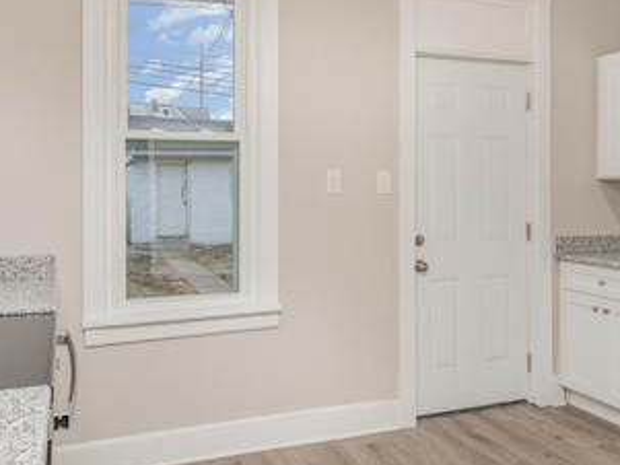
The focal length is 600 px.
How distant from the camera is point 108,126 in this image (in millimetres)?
2728

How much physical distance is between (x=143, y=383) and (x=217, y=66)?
1582mm

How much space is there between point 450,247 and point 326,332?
898mm

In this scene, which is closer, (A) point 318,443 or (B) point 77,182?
(B) point 77,182

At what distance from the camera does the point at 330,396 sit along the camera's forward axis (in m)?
3.25

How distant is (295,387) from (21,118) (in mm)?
1861

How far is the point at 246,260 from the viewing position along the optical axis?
307 centimetres

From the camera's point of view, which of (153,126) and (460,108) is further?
(460,108)

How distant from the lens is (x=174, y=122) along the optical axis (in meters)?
2.91

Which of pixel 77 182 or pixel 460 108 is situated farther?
pixel 460 108

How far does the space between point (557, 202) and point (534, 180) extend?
0.22 metres

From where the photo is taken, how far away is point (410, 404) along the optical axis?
3403mm

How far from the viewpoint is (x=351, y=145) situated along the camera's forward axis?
3206 millimetres

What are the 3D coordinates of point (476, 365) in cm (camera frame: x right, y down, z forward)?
(97, 77, 364)

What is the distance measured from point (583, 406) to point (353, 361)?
1.48m

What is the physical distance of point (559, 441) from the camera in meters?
3.26

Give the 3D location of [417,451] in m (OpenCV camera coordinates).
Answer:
(0.53, 1.08, 3.12)

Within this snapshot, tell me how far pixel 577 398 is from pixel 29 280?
10.3 feet

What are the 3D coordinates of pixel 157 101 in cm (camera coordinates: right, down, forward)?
(-75, -64, 288)

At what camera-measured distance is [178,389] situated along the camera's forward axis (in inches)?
116

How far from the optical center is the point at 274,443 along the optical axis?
3115 millimetres
